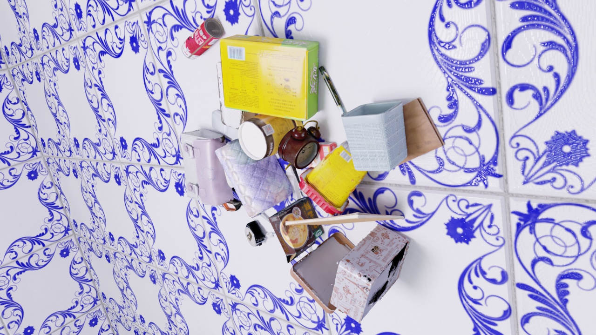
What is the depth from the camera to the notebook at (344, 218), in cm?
91.9
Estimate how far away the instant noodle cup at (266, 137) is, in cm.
99.5
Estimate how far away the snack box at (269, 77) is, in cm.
92.4
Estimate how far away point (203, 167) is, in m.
1.18
